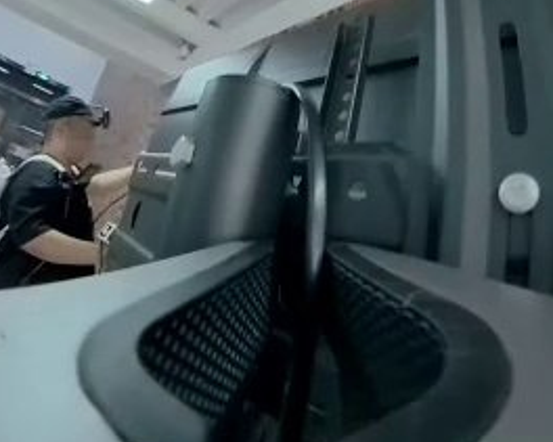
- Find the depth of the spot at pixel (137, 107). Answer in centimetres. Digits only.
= 289.7
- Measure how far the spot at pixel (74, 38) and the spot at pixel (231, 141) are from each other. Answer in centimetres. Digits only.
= 290.0
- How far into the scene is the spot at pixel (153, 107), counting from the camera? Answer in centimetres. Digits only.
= 258.4
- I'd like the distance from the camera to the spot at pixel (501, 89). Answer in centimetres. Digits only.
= 7.9
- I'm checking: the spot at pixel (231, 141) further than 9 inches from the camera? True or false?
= false
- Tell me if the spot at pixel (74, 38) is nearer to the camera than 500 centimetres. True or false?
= true
